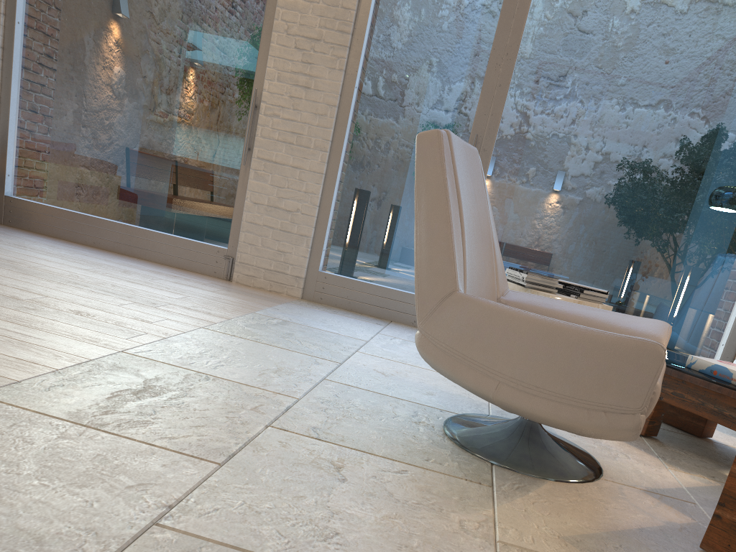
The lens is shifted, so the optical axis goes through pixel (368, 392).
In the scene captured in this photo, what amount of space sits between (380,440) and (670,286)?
3109 millimetres

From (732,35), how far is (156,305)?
3.80m

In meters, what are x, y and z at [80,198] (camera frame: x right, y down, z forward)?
(-2.21, -1.50, 4.82)

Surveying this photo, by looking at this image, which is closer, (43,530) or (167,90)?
(43,530)

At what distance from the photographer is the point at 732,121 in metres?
3.95

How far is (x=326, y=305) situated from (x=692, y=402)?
2635 mm

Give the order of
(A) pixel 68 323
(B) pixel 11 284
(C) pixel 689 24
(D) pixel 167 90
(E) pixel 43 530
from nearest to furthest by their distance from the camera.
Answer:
(E) pixel 43 530 → (A) pixel 68 323 → (B) pixel 11 284 → (C) pixel 689 24 → (D) pixel 167 90

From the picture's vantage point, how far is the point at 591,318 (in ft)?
7.98

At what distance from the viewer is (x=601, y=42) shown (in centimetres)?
398

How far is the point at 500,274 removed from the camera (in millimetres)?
2464

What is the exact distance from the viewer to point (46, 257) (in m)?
3.91

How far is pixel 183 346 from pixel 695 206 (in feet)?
11.2

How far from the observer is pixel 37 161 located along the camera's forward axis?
189 inches

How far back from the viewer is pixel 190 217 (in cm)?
470

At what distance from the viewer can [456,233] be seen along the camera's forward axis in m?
2.01

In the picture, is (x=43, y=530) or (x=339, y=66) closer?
(x=43, y=530)

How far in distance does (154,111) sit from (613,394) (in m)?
4.20

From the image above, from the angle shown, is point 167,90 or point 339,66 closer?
point 339,66

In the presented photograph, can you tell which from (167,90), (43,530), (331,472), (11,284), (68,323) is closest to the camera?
(43,530)

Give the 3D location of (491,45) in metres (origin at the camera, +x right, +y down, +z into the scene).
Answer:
(0.81, -2.26, 4.09)

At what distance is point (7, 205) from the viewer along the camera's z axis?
16.0ft

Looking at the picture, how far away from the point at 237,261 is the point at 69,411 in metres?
3.10

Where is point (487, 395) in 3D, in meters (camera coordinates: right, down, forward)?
(0.35, 0.01, 1.83)
